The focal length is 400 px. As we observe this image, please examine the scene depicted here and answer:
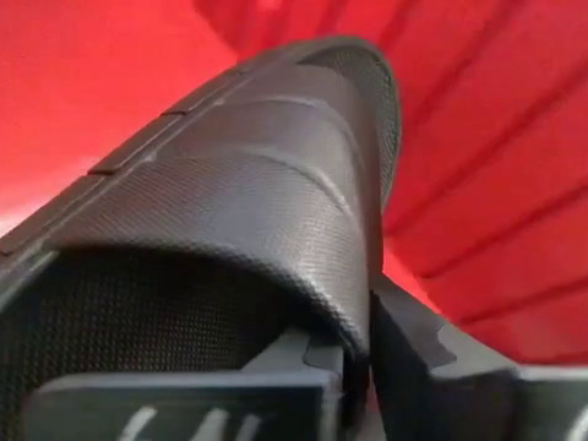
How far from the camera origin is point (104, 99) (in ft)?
0.733

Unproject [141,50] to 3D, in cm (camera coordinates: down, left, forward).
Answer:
(-10.1, 9.0, 24.5)

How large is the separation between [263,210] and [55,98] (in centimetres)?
18.3

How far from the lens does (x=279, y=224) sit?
87 mm

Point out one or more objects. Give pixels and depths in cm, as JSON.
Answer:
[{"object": "black slide", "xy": [229, 210], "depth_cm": 8.8}]

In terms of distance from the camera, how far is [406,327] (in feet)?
0.235

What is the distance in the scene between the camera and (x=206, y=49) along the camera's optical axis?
258 mm

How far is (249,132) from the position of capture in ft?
0.352

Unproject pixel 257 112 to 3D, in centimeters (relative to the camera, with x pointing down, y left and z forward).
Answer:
(-3.1, 1.0, 11.5)

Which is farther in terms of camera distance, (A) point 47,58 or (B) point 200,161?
(A) point 47,58

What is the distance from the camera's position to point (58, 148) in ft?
0.670

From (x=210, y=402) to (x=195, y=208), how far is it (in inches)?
2.27

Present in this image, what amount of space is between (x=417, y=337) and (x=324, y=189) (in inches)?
1.73

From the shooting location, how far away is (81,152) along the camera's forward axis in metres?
0.207

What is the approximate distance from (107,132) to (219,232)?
0.162 metres

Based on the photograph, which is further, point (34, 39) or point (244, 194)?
point (34, 39)

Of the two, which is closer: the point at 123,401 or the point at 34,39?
the point at 123,401

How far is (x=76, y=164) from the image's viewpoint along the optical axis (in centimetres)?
20.3
